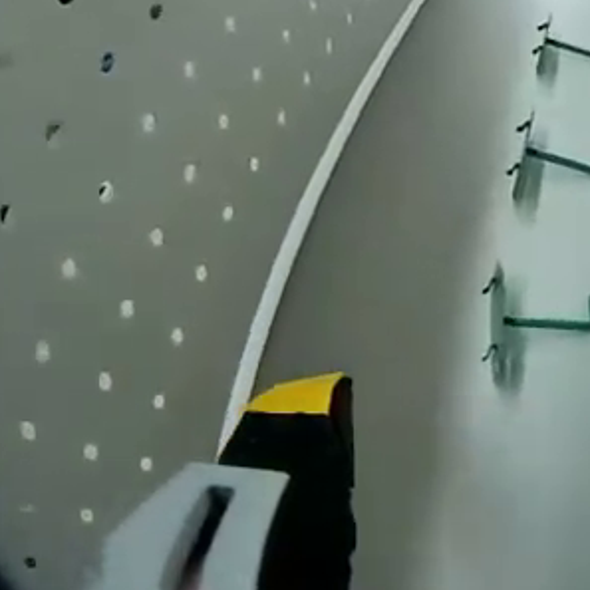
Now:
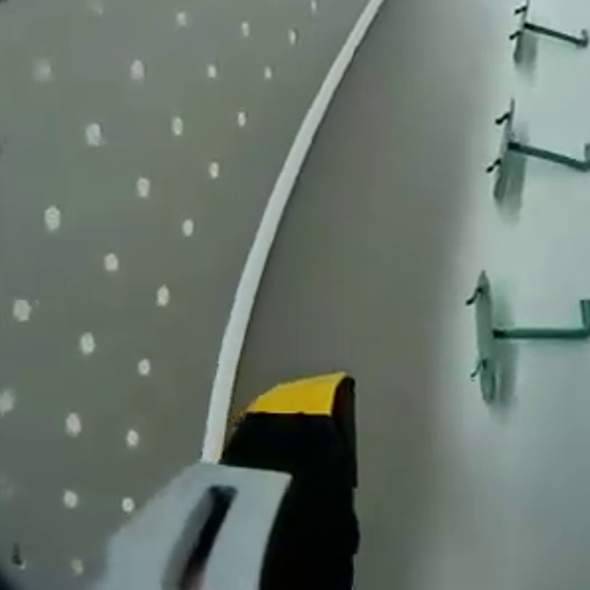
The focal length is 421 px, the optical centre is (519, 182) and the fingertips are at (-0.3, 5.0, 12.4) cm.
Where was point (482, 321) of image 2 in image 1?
[495, 309]
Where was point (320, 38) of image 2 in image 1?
[355, 49]
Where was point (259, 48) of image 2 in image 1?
[298, 55]
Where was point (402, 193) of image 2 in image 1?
[426, 194]
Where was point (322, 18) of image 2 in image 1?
[357, 30]
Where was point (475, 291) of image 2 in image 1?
[490, 281]
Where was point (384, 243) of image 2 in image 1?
[408, 240]
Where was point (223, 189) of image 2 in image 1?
[262, 181]
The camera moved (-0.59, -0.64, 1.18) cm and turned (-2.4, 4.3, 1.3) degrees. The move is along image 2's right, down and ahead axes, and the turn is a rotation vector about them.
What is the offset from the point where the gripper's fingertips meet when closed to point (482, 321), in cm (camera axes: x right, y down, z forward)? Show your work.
Same point in image 1: (495, 309)
Lens distortion: small
Corrected for the turn = (495, 309) rotated by (2.4, -4.3, -1.3) degrees = (466, 292)
Shift in y = 292 - 321 = -29 px
Pixels from centre = 292 - 182 = 110 px
Depth = (focal length * move down - pixels from centre * move ahead) / shift = (421 * (-0.64) - 110 * 1.18) / (-29) = (-269.44 - 129.8) / (-29) = -399.24 / (-29) = 13.8 cm
Right of the camera ≈ -1.2 cm
Down from the camera ≈ 4.8 cm
Offset = (right, down, depth) - fingertips = (-1.2, 4.8, 13.8) - (-0.3, 5.0, 12.4) = (-0.9, -0.2, 1.4) cm
Between the fingers? maybe
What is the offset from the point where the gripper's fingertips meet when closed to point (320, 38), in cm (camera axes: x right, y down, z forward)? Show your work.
Same point in image 1: (355, 49)
Lens distortion: too large to triangulate
Depth ≈ 19.8 cm
Right of the camera ≈ -10.6 cm
Down from the camera ≈ -7.7 cm
Offset = (right, down, depth) - fingertips = (-10.6, -7.7, 19.8) - (-0.3, 5.0, 12.4) = (-10.3, -12.7, 7.4) cm
Between the fingers? no
